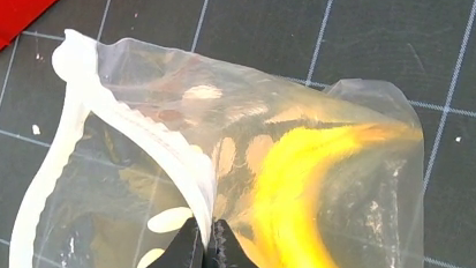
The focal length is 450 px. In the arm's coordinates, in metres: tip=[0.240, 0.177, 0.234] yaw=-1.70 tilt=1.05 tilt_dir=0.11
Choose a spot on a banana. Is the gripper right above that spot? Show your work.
Banana: at (302, 144)
Where the gripper would land: (311, 231)
Offset right in the picture ≈ -0.004 m
Offset up in the picture ≈ 0.062 m
Picture right, in the arm's axes = (cos(yaw), sin(yaw)) = (cos(-1.70), sin(-1.70)) = (-0.129, -0.992)
Picture up, in the arm's axes = (-sin(yaw), cos(yaw)) = (0.992, -0.129)
Move = offset right × picture right + offset up × picture up = -0.004 × (-0.129, -0.992) + 0.062 × (0.992, -0.129) = (0.062, -0.004) m
Goal = tip + move = (0.240, 0.177) + (0.062, -0.004) = (0.302, 0.173) m
Distance to move = √(0.062² + (-0.004)²) = 0.062 m
Lined up (within 0.02 m)? 0.062 ≥ 0.02, so no
